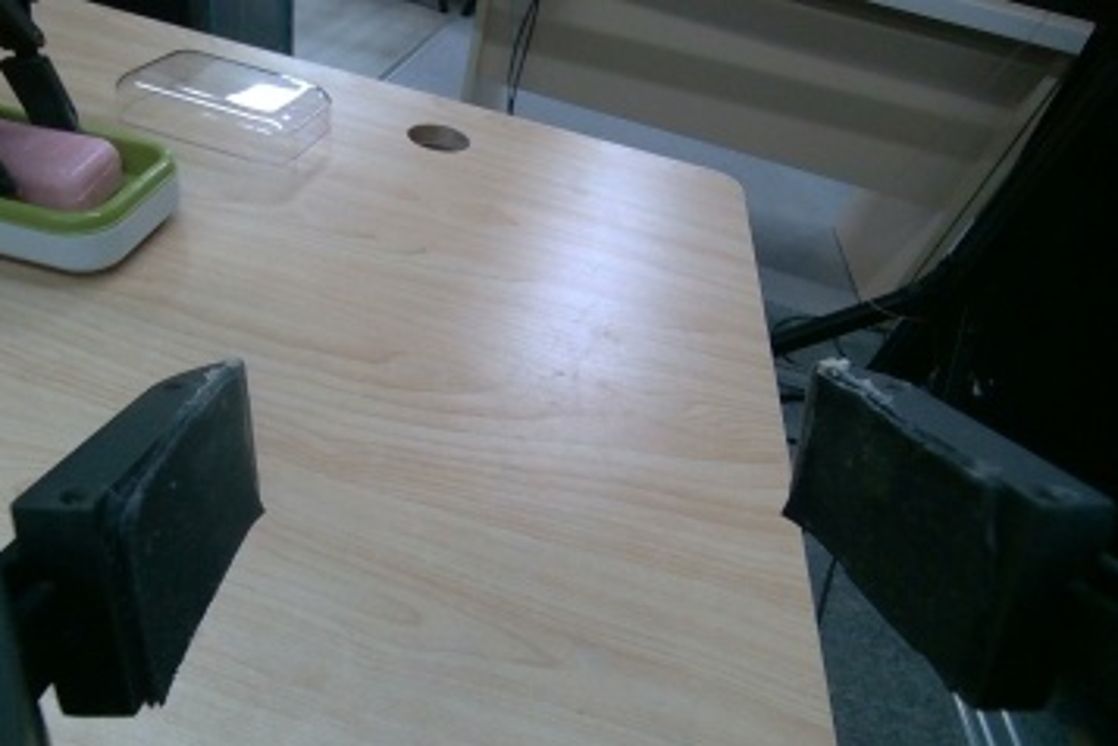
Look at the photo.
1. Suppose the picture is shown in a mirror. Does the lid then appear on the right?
yes
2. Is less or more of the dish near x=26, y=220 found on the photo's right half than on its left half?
less
